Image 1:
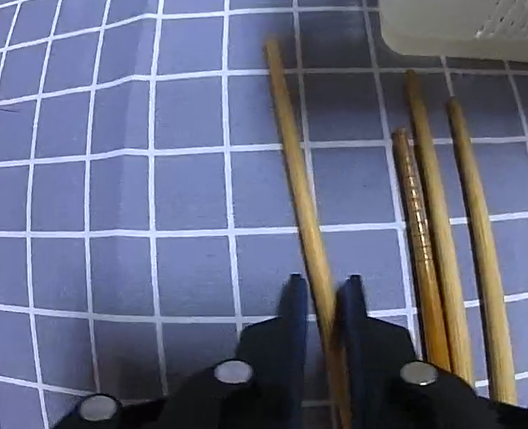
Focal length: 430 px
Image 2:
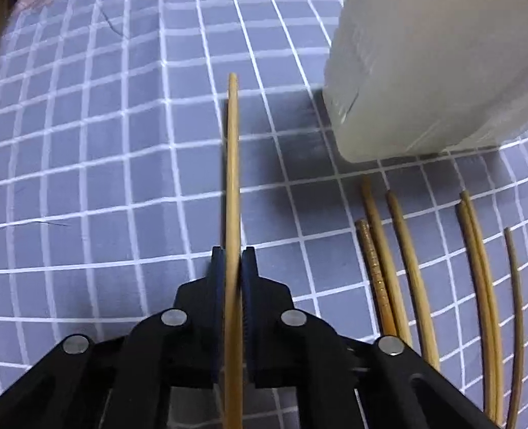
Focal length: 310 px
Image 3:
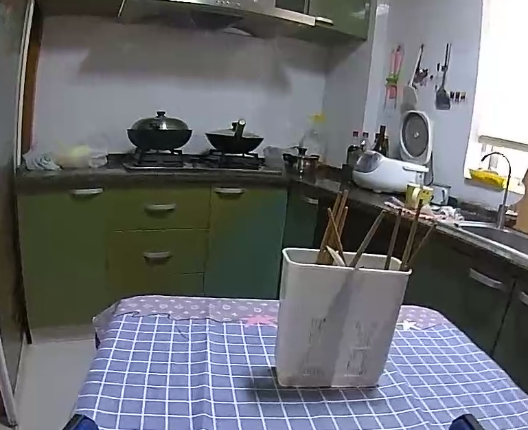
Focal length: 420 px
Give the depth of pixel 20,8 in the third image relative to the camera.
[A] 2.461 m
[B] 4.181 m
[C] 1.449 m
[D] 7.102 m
[C]
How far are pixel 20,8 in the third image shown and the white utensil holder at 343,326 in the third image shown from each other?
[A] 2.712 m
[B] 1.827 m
[B]
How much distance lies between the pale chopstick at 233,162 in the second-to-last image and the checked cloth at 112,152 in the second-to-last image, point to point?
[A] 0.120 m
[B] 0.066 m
[B]
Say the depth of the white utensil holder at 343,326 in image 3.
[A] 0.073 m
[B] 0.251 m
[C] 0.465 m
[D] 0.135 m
[C]
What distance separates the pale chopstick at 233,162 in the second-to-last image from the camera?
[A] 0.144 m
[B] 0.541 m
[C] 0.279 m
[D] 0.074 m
[A]
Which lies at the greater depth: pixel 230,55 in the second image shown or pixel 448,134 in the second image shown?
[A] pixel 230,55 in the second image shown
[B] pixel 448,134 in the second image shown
[A]
